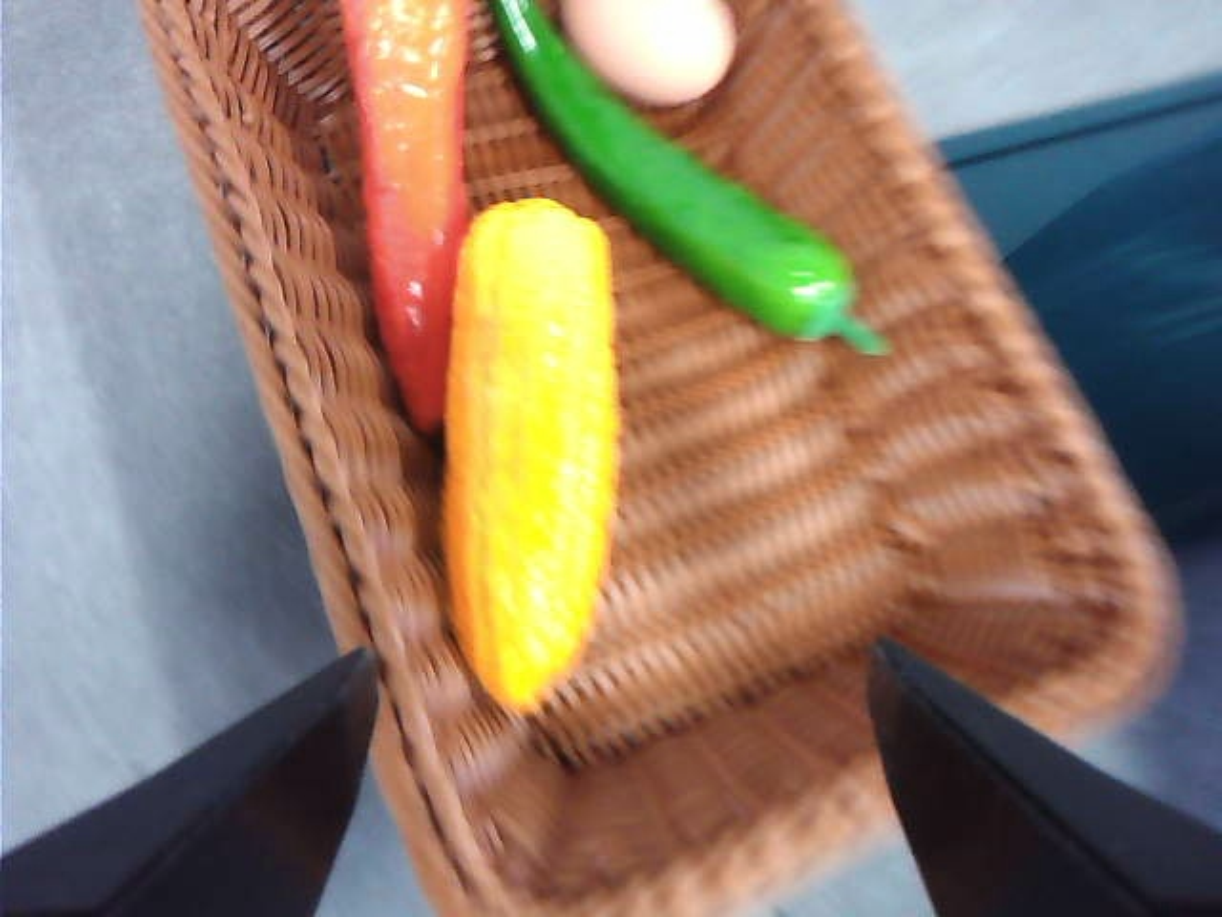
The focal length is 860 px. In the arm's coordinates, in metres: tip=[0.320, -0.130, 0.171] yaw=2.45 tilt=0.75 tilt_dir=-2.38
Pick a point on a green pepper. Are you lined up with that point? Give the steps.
Green pepper: at (669, 182)
Going straight down, the gripper lands at: (580, 737)
Offset right in the image ≈ 0.023 m
Offset up in the image ≈ 0.165 m
Image right, in the arm's axes = (cos(yaw), sin(yaw)) = (cos(2.45), sin(2.45)) = (-0.770, 0.638)
Image up, in the arm's axes = (-sin(yaw), cos(yaw)) = (-0.638, -0.770)
Move = offset right · image right + offset up · image up = 0.023 · (-0.770, 0.638) + 0.165 · (-0.638, -0.770) = (-0.123, -0.112) m
Target = tip + move = (0.320, -0.130) + (-0.123, -0.112) = (0.197, -0.242) m
Distance to move = √((-0.123)² + (-0.112)²) = 0.166 m
Lined up (within 0.02 m)? 0.166 ≥ 0.02, so no
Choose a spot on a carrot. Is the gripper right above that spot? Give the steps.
Carrot: at (405, 172)
Going straight down, the gripper lands at: (580, 737)
Offset right in the image ≈ -0.055 m
Offset up in the image ≈ 0.151 m
Image right, in the arm's axes = (cos(yaw), sin(yaw)) = (cos(2.45), sin(2.45)) = (-0.770, 0.638)
Image up, in the arm's axes = (-sin(yaw), cos(yaw)) = (-0.638, -0.770)
Move = offset right · image right + offset up · image up = -0.055 · (-0.770, 0.638) + 0.151 · (-0.638, -0.770) = (-0.054, -0.151) m
Target = tip + move = (0.320, -0.130) + (-0.054, -0.151) = (0.266, -0.281) m
Distance to move = √((-0.054)² + (-0.151)²) = 0.160 m
Lined up (within 0.02 m)? 0.160 ≥ 0.02, so no
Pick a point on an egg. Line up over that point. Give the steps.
Egg: at (650, 42)
Going straight down, the gripper lands at: (580, 737)
Offset right in the image ≈ 0.017 m
Offset up in the image ≈ 0.209 m
Image right, in the arm's axes = (cos(yaw), sin(yaw)) = (cos(2.45), sin(2.45)) = (-0.770, 0.638)
Image up, in the arm's axes = (-sin(yaw), cos(yaw)) = (-0.638, -0.770)
Move = offset right · image right + offset up · image up = 0.017 · (-0.770, 0.638) + 0.209 · (-0.638, -0.770) = (-0.146, -0.150) m
Target = tip + move = (0.320, -0.130) + (-0.146, -0.150) = (0.174, -0.280) m
Distance to move = √((-0.146)² + (-0.150)²) = 0.209 m
Lined up before the move (within 0.02 m)? 0.209 ≥ 0.02, so no
